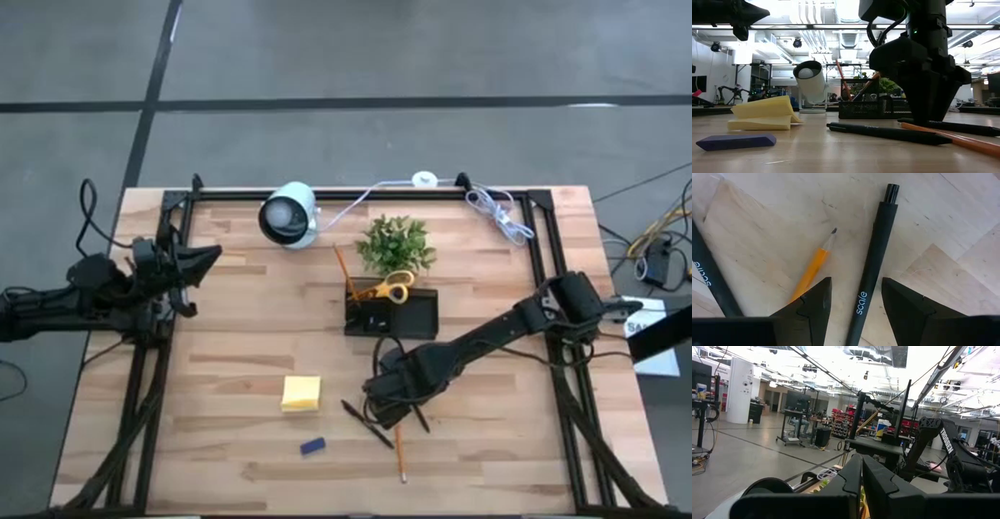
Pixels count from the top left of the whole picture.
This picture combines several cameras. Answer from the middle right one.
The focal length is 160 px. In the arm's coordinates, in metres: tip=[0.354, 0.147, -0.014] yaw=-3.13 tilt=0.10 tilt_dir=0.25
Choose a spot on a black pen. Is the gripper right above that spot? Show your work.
Black pen: at (871, 264)
Where the gripper would land: (860, 284)
Gap right in the image ~ 0.006 m
Gap up in the image ~ 0.018 m
Image right, in the arm's axes = (cos(yaw), sin(yaw)) = (cos(-3.13), sin(-3.13)) = (-1.000, -0.012)
Image up, in the arm's axes = (-sin(yaw), cos(yaw)) = (0.012, -1.000)
Move = gap right * image right + gap up * image up = 0.006 * (-1.000, -0.012) + 0.018 * (0.012, -1.000) = (-0.006, -0.018) m
New position = tip + move = (0.354, 0.147) + (-0.006, -0.018) = (0.348, 0.129) m
Length of the move = sqrt((-0.006)**2 + (-0.018)**2) = 0.019 m
Lined up (within 0.02 m)? 0.019 < 0.02, so yes
